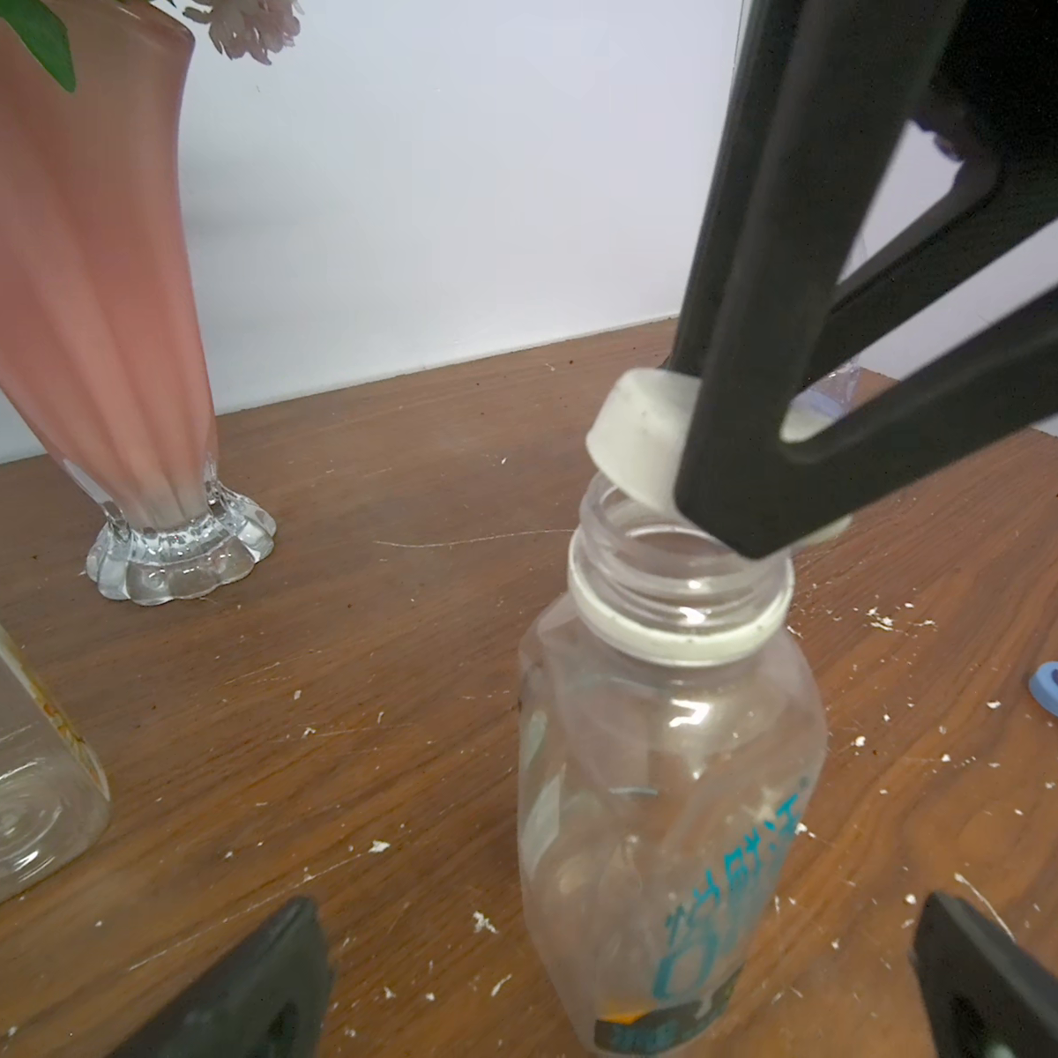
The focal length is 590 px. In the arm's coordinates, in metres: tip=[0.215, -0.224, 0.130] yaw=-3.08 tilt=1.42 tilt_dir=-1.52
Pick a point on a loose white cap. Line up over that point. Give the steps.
Loose white cap: at (639, 435)
Going straight down, the gripper lands: below the picture
Error right in the picture ≈ 0.001 m
Error up in the picture ≈ 0.033 m
Picture right, in the arm's axes = (cos(yaw), sin(yaw)) = (cos(-3.08), sin(-3.08)) = (-0.998, -0.062)
Picture up, in the arm's axes = (-sin(yaw), cos(yaw)) = (0.062, -0.998)
Move = error right * picture right + error up * picture up = 0.001 * (-0.998, -0.062) + 0.033 * (0.062, -0.998) = (0.001, -0.033) m
New position = tip + move = (0.215, -0.224) + (0.001, -0.033) = (0.216, -0.257) m
Distance to move = sqrt(0.001^2 + (-0.033)^2) = 0.033 m
Lined up before the move (within 0.02 m)? 0.033 >= 0.02, so no
